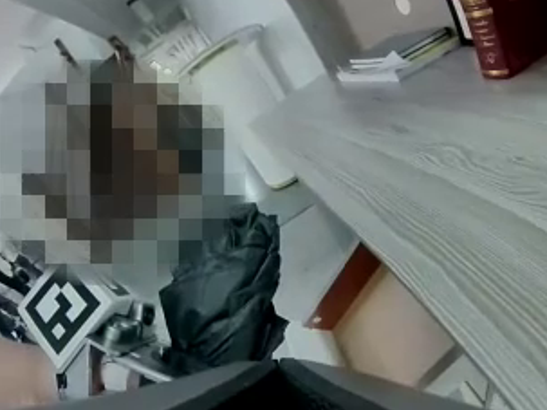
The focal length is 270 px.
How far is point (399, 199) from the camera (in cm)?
22.7
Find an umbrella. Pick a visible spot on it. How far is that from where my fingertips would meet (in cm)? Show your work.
Where the fingertips would meet: at (268, 359), depth ≈ 10.7 cm
Umbrella: at (222, 291), depth ≈ 20.2 cm
Forward = object depth - fingertip depth = 20.2 - 10.7 = 9.5 cm
Right of the fingertips ≈ -4.0 cm
Down from the fingertips ≈ -0.7 cm
Total distance = sqrt(forward^2 + right^2 + down^2) = sqrt(9.5^2 + (-4.0)^2 + (-0.7)^2) = 10.3 cm
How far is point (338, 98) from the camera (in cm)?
55.9
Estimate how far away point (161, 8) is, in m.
3.33
